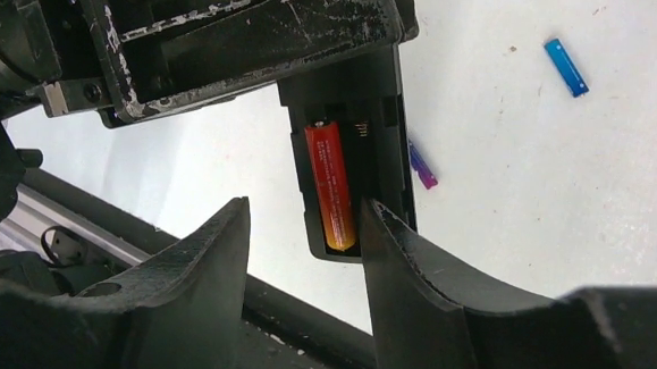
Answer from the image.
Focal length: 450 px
**Question:** Measuring how far the red-orange battery located at (321, 136) is from the blue battery located at (556, 51), with the tape's end hooked on the blue battery located at (556, 51), which way does the tape run across the photo: left or right?
**Answer:** left

**Question:** Which direction, right or left from the camera's perspective, does the red-orange battery located at (321, 136) travel if someone pushes it directly toward the blue battery located at (556, 51)?
**Answer:** right

